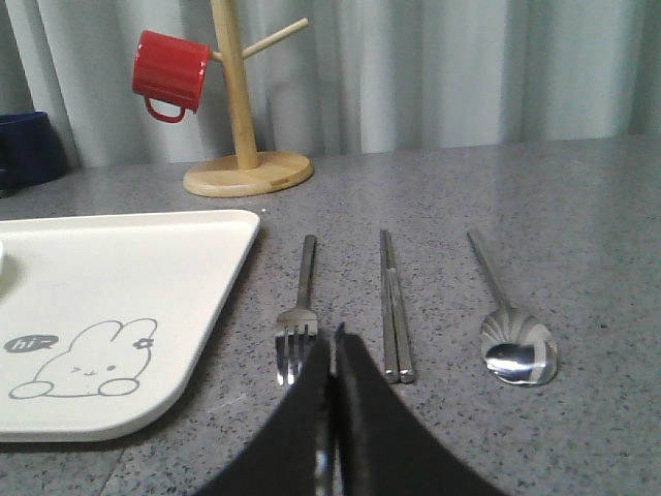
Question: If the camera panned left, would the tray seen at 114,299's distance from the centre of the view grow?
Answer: no

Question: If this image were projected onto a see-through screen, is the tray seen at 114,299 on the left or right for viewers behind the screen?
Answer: right

